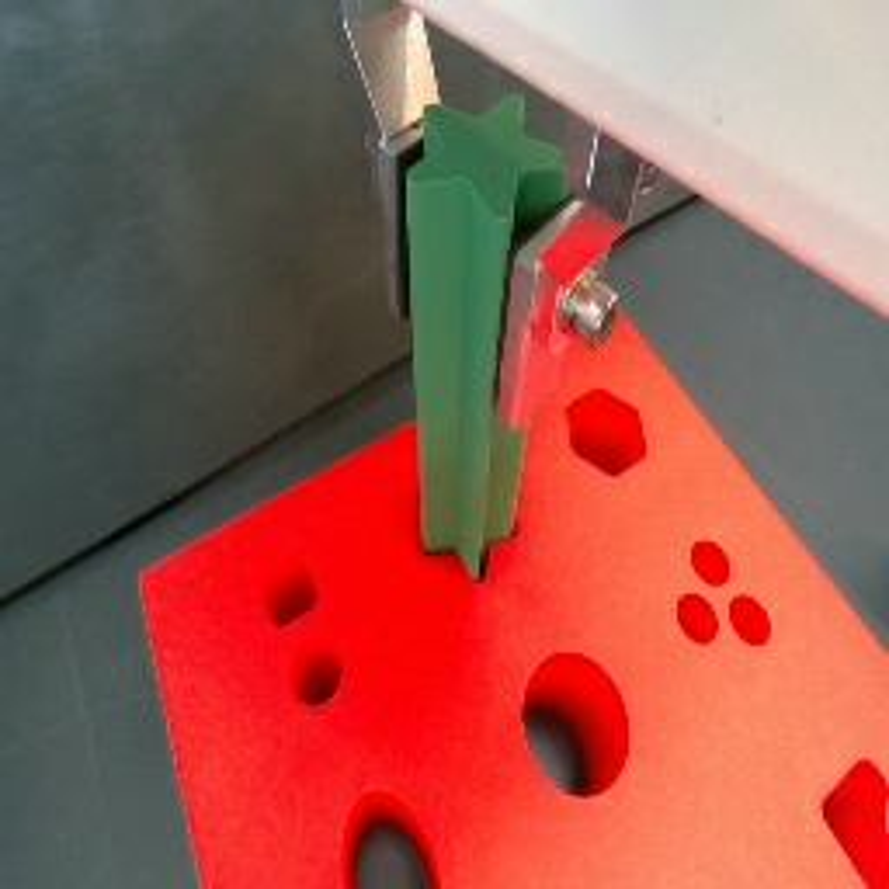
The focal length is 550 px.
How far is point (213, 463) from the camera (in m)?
0.271
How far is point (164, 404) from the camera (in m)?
0.258
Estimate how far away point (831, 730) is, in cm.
18.3
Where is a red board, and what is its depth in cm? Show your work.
Pixel: (324, 678)
Opposite edges: (147, 605), (845, 605)
Span in the image = 845 - 147 = 698 px
Real span: about 25.8 cm
Distance from the camera = focal length * real span / span in the image = 550 * 25.8 / 698 = 20.3 cm
